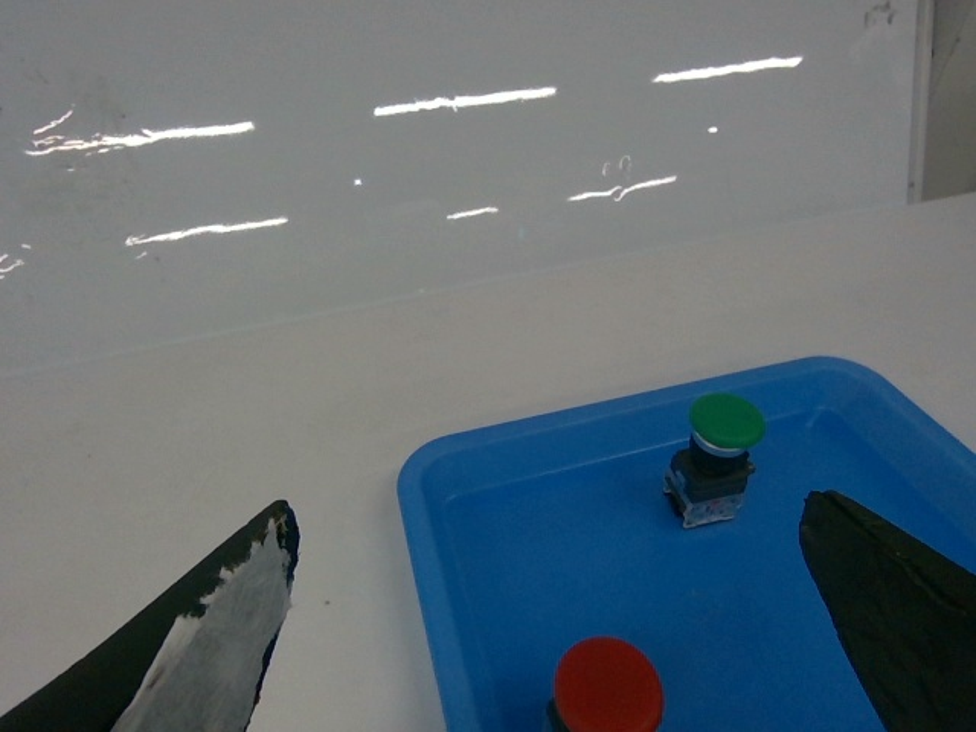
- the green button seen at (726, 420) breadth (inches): 1.5
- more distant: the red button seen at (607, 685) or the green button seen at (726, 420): green button
